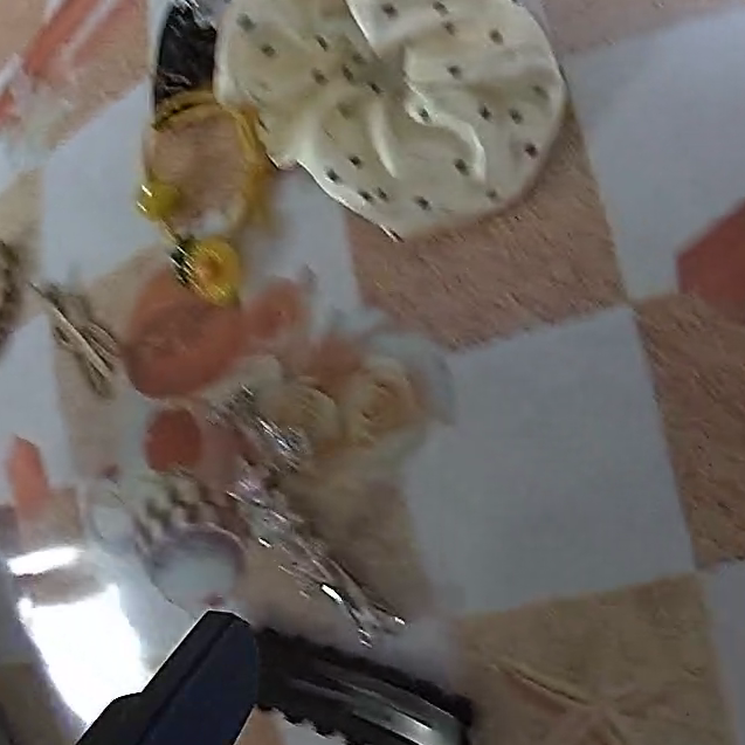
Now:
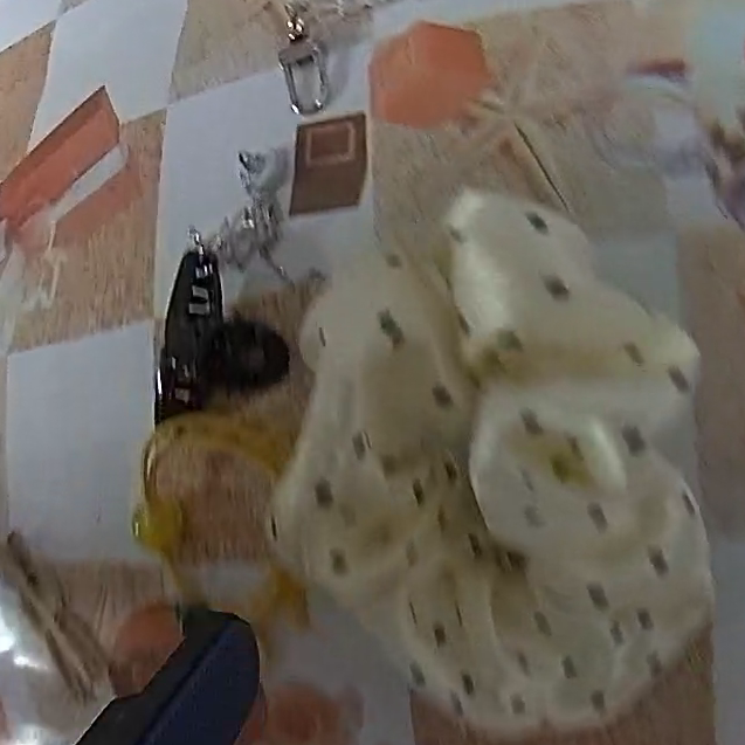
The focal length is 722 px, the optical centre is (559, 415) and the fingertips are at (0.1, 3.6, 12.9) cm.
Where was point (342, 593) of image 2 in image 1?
[269, 105]
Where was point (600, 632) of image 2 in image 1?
[474, 117]
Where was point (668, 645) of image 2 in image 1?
[537, 128]
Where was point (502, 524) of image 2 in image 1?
[374, 28]
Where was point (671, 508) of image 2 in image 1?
out of view
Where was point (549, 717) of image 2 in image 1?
[449, 209]
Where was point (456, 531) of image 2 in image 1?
[360, 75]
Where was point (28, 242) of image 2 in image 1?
[52, 77]
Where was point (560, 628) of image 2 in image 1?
[445, 119]
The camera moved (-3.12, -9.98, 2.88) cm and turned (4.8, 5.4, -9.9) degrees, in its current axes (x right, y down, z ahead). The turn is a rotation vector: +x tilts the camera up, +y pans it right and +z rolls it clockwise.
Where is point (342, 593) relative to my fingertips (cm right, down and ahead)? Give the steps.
Same point in image 1: (269, 105)
Lens distortion: too large to triangulate
Depth ≈ 11.6 cm
Right of the camera ≈ -3.7 cm
Down from the camera ≈ 3.0 cm
From the fingertips = (right, down, depth) − fingertips = (-3.7, 3.0, 11.6) − (0.1, 3.6, 12.9) = (-3.8, -0.6, -1.3) cm
Would closing now pinch that exact spot? maybe
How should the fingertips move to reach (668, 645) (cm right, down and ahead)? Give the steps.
Same point in image 1: (537, 128)
Lens distortion: large, but it has little effect on this depth
Corrected for the turn = (537, 128) rotated by (-4.8, -5.4, 9.9) degrees = (514, 189)
Shift in y = 189 − 645 = -456 px
Pixels from centre = 189 − 415 = -226 px
Depth = (focal length × move down − pixels from centre × move ahead) ÷ shift = (722 × (-9.98) − (-226) × 2.88) ÷ (-456) = (-7205.56 − (-650.88)) ÷ (-456) = -6554.68 ÷ (-456) = 14.4 cm
Right of the camera ≈ 2.3 cm
Down from the camera ≈ 4.8 cm
From the fingertips = (right, down, depth) − fingertips = (2.3, 4.8, 14.4) − (0.1, 3.6, 12.9) = (2.2, 1.2, 1.5) cm
Would closing now pinch that exact spot? maybe
